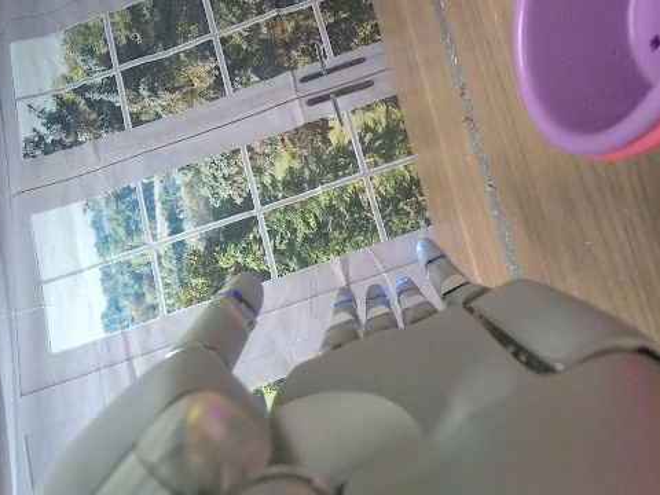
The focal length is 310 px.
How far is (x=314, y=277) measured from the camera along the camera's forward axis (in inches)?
20.84

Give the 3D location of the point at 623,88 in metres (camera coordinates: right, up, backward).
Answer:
(0.095, 0.047, -0.089)

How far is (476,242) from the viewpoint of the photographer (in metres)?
0.315

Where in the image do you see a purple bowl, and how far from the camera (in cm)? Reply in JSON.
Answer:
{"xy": [635, 69], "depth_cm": 9.1}

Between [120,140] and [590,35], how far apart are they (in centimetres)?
71.2

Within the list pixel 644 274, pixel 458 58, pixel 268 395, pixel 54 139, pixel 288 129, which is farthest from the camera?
pixel 54 139

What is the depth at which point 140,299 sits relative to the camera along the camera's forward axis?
0.567 metres

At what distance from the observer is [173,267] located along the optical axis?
568 millimetres

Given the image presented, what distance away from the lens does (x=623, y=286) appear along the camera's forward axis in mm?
132

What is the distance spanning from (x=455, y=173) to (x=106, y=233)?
59.3 centimetres

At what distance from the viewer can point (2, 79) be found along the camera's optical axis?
67.6 centimetres

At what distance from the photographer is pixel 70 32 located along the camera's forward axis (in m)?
0.674

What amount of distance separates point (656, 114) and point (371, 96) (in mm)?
542

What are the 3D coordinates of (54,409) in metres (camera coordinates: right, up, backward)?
(-0.443, -0.242, -0.557)

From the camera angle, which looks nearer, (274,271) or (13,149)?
(274,271)

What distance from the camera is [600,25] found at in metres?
0.091

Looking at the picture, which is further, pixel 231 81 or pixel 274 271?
pixel 231 81

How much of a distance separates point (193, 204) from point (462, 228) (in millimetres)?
459
